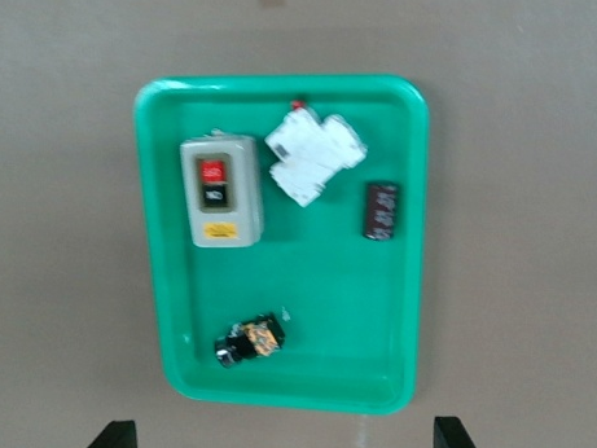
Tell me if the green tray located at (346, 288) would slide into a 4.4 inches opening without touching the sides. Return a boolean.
false
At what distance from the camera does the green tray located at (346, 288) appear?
roughly 505 millimeters
